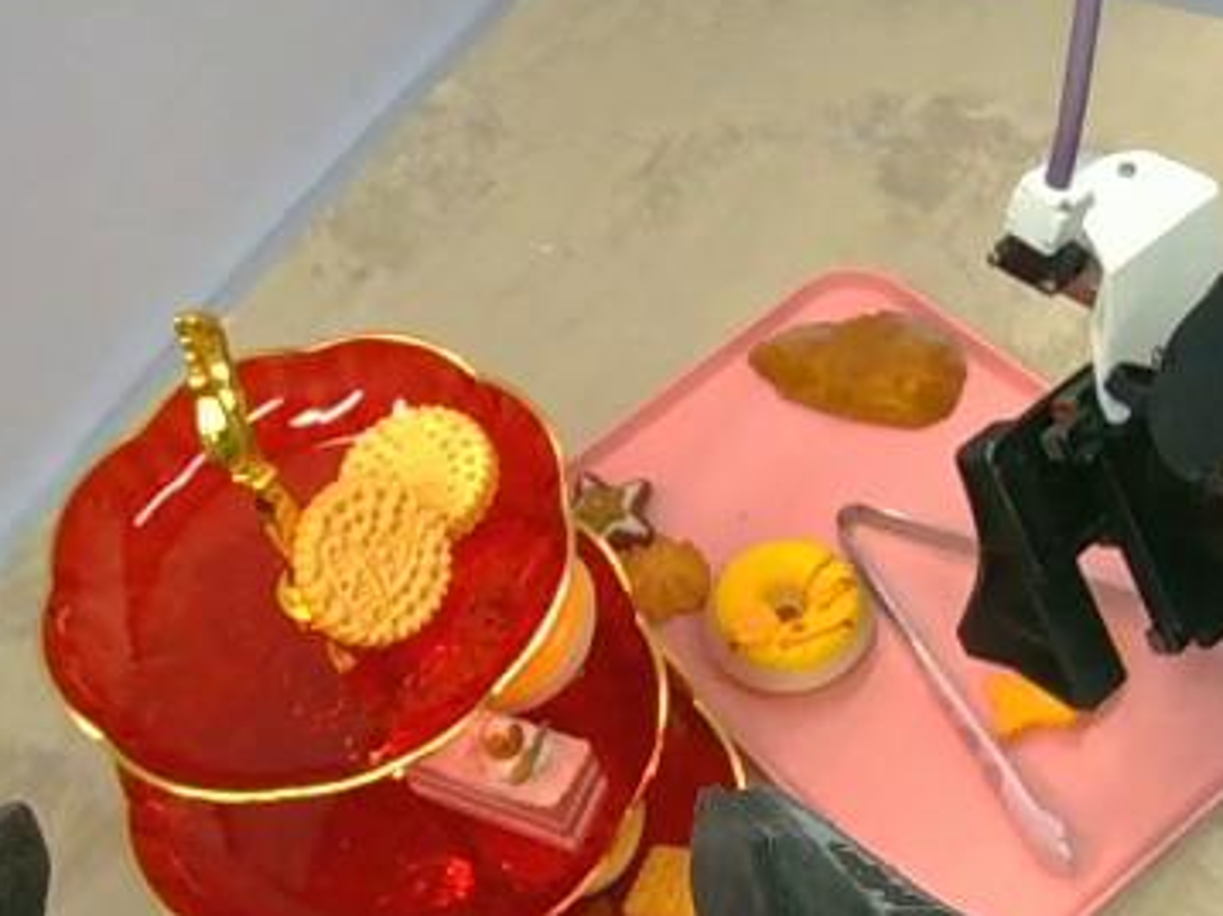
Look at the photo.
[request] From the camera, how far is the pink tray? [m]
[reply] ~0.691 meters.
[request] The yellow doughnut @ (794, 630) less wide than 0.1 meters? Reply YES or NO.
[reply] YES.
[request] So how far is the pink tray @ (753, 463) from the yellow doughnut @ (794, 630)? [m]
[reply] ~0.108 meters.
